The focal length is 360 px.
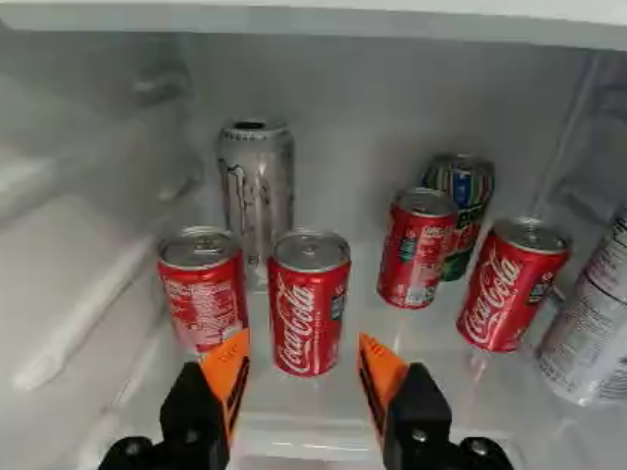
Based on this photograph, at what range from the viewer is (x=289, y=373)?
0.874 feet

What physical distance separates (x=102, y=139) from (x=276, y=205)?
133mm

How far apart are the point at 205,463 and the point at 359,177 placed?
328 millimetres

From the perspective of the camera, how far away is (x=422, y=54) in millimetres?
341

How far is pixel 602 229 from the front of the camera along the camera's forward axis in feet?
1.036

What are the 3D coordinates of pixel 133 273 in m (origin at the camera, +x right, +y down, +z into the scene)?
(-0.132, 0.028, 0.259)

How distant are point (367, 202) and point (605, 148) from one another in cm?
21.4

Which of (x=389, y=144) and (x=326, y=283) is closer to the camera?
(x=326, y=283)

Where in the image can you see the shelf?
(306,400)

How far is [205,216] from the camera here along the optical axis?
1.324ft

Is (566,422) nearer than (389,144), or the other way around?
(566,422)

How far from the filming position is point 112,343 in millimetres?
236

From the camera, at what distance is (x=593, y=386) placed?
0.239m

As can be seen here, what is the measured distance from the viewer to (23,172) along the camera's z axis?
169 mm

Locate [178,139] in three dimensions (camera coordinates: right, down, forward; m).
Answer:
(-0.125, -0.086, 0.344)

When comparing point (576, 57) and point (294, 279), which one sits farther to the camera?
point (576, 57)

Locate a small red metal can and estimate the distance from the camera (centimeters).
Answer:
(307, 309), 23.1 centimeters

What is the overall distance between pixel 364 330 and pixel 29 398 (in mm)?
247

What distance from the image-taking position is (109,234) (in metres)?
0.240
